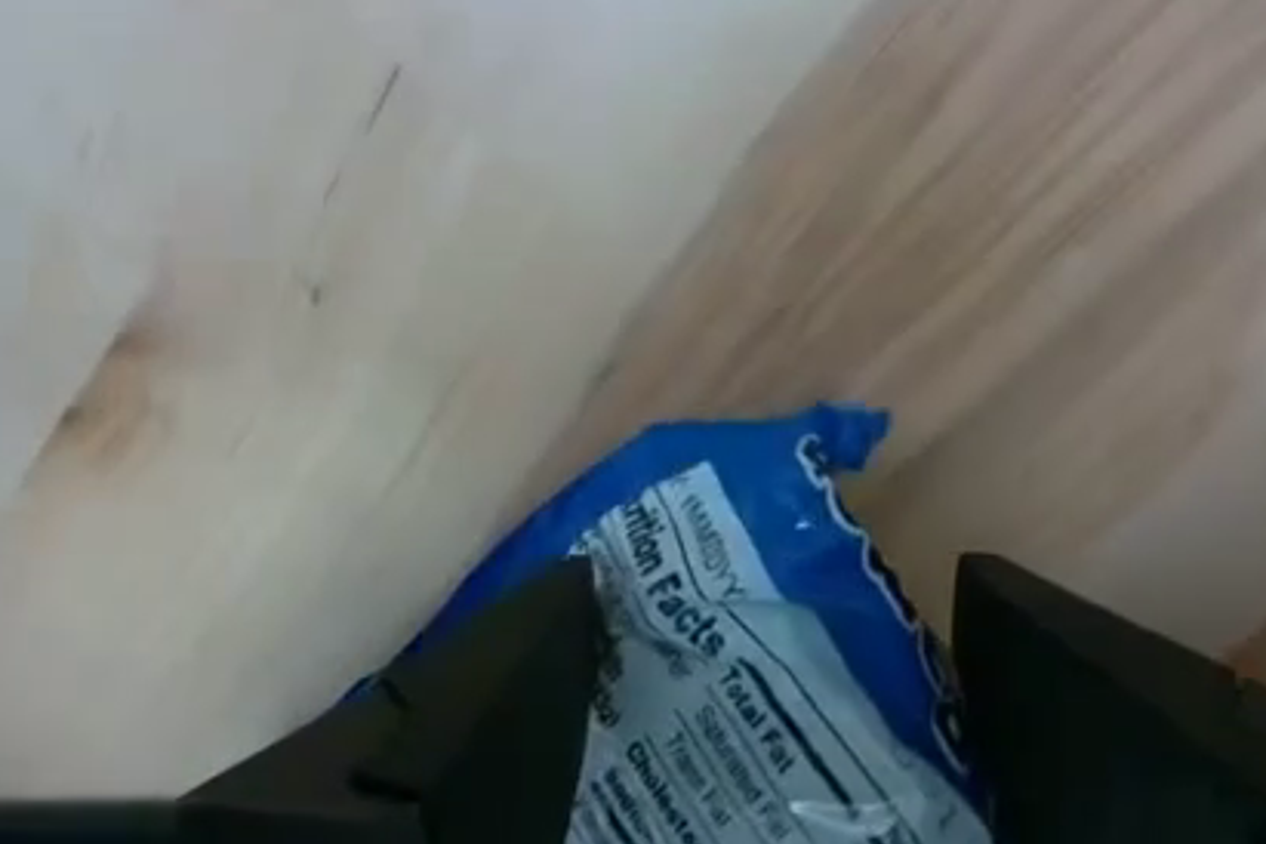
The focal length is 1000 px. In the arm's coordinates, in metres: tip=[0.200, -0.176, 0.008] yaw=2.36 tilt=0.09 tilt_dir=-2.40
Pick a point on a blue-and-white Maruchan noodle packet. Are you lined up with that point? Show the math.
Blue-and-white Maruchan noodle packet: pixel (746, 669)
Where the gripper would land: (770, 601)
Error right in the image ≈ -0.003 m
Error up in the image ≈ 0.000 m
Image right, in the arm's axes = (cos(yaw), sin(yaw)) = (cos(2.36), sin(2.36)) = (-0.710, 0.704)
Image up, in the arm's axes = (-sin(yaw), cos(yaw)) = (-0.704, -0.710)
Move = error right × image right + error up × image up = -0.003 × (-0.710, 0.704) + 0.000 × (-0.704, -0.710) = (0.002, -0.002) m
Goal = tip + move = (0.200, -0.176) + (0.002, -0.002) = (0.202, -0.178) m
Distance to move = √(0.002² + (-0.002)²) = 0.003 m
Lined up (within 0.02 m)? 0.003 < 0.02, so yes
